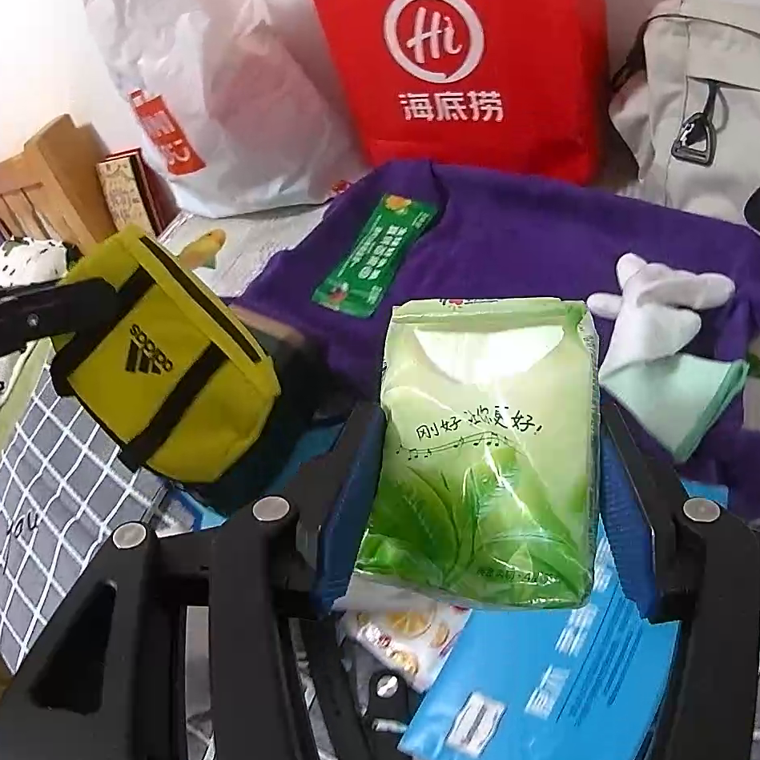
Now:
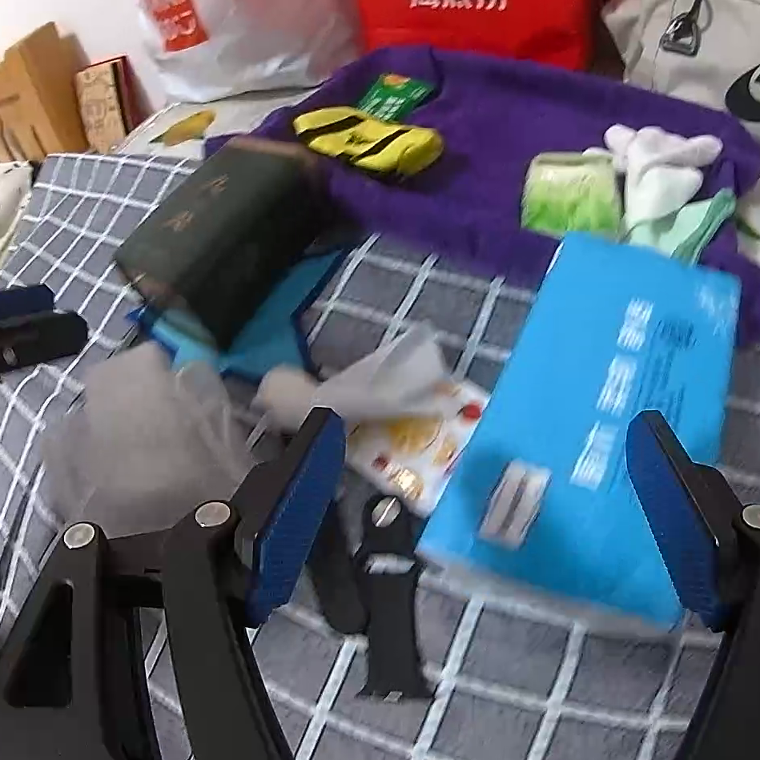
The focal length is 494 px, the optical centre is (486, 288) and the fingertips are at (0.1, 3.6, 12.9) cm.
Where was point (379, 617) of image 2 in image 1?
out of view
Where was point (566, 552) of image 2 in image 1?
out of view
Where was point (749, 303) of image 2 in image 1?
[751, 477]
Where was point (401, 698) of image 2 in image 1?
out of view
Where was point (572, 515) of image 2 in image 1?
[520, 739]
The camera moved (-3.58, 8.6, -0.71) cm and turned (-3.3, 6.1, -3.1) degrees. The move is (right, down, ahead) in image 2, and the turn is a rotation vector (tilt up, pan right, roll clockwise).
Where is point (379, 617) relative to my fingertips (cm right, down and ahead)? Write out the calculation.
Same point in image 1: out of view, so can't triangulate
Estimated depth ≈ 16.4 cm
Right of the camera ≈ -4.3 cm
Down from the camera ≈ 13.3 cm
From the fingertips = (right, down, depth) − fingertips = (-4.3, 13.3, 16.4) − (0.1, 3.6, 12.9) = (-4.4, 9.7, 3.5) cm
Is that point where the fingertips would close? no
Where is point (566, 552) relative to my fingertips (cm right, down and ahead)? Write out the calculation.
Same point in image 1: out of view, so can't triangulate
Estimated depth ≈ 13.4 cm
Right of the camera ≈ 2.5 cm
Down from the camera ≈ 8.0 cm
From the fingertips = (right, down, depth) − fingertips = (2.5, 8.0, 13.4) − (0.1, 3.6, 12.9) = (2.4, 4.4, 0.5) cm
Is that point where the fingertips would close? no
